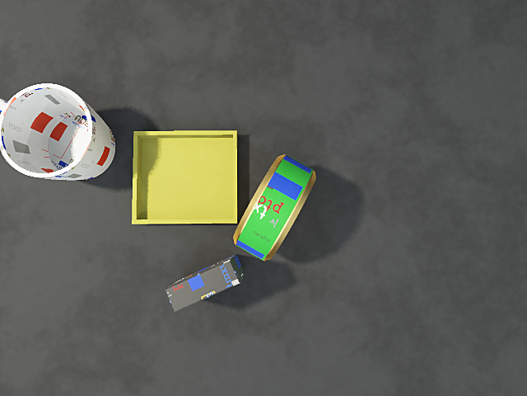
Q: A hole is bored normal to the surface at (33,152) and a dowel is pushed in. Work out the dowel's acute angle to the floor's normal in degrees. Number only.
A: 84
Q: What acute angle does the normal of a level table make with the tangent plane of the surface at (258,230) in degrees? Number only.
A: 57
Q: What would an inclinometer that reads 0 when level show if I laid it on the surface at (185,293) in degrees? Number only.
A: 0
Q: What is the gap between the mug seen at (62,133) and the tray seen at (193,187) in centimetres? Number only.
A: 2.0
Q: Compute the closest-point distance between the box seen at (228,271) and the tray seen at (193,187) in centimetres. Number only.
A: 2.8
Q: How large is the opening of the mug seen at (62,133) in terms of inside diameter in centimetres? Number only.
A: 6.8
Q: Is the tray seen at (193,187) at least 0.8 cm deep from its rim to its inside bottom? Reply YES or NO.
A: YES.
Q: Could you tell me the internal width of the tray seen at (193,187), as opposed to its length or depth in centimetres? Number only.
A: 7.7
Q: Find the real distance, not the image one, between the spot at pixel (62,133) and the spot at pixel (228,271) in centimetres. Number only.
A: 21.0
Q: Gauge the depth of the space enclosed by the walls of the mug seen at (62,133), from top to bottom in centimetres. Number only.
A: 5.8
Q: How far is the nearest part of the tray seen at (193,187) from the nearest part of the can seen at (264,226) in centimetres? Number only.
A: 0.5
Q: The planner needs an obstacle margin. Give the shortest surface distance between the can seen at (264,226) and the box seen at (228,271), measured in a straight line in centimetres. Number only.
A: 1.0
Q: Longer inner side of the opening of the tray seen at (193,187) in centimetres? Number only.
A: 8.7
